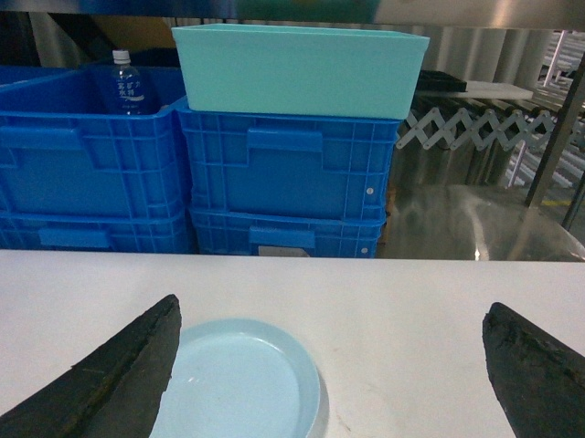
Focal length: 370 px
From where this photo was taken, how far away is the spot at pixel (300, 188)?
About 21.9 inches.
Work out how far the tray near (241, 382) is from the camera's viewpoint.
Roughly 14.5 inches.
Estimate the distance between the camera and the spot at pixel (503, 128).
Roughly 51.6 inches.
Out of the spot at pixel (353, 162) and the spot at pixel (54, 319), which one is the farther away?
The spot at pixel (353, 162) is further.
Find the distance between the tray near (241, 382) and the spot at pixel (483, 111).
Just about 51.4 inches.
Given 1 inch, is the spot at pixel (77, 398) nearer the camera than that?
No
